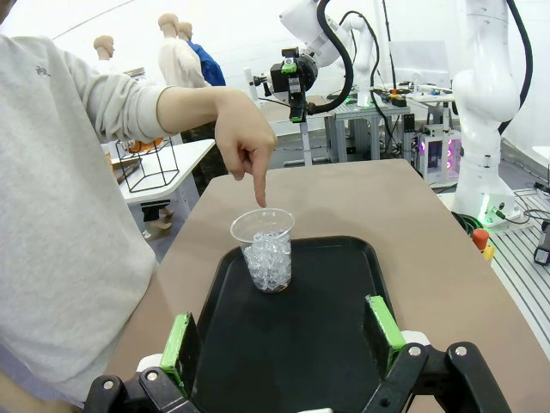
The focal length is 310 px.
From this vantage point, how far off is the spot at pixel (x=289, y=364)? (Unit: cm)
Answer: Roughly 35 cm from the viewpoint.
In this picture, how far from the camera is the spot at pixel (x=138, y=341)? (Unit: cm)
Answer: About 41 cm from the camera.
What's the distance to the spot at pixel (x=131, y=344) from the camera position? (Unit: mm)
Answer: Roughly 401 mm.
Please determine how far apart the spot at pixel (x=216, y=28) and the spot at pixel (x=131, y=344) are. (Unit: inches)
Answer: I'd say 147 in.
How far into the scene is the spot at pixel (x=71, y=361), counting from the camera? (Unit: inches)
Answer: Close to 13 in.
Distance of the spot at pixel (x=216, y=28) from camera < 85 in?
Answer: No
